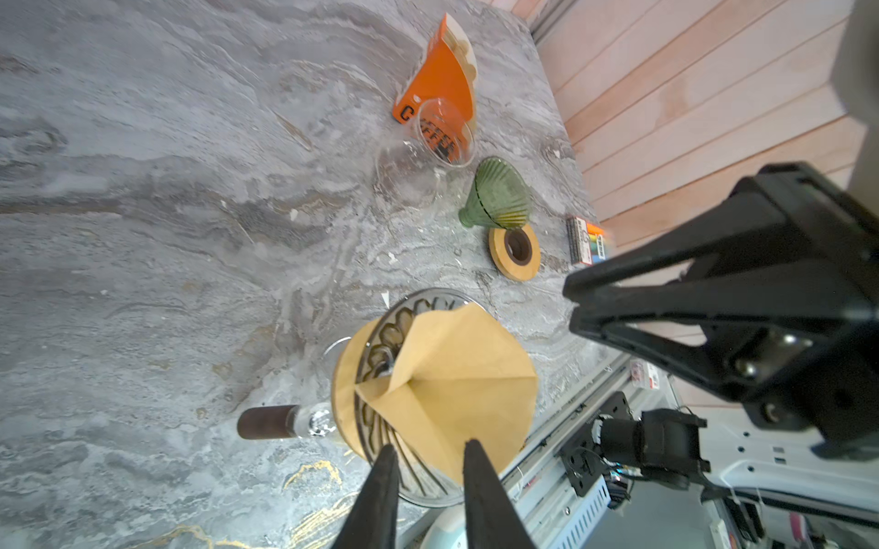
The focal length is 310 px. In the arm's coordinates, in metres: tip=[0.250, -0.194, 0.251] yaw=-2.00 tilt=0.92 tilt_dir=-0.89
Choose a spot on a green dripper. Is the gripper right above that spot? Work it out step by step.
Green dripper: at (499, 201)
Going straight down, the gripper lands at: (359, 437)
Gap right in the image ≈ 0.220 m
Gap up in the image ≈ 0.257 m
Image right, in the arm's axes = (cos(yaw), sin(yaw)) = (cos(-2.00), sin(-2.00)) = (-0.416, -0.909)
Image up, in the arm's axes = (-sin(yaw), cos(yaw)) = (0.909, -0.416)
Move = gap right × image right + gap up × image up = 0.220 × (-0.416, -0.909) + 0.257 × (0.909, -0.416) = (0.142, -0.307) m
Goal = tip + move = (0.250, -0.194) + (0.142, -0.307) = (0.392, -0.501) m
Distance to move = √(0.142² + (-0.307)²) = 0.338 m
Lined up (within 0.02 m)? 0.338 ≥ 0.02, so no
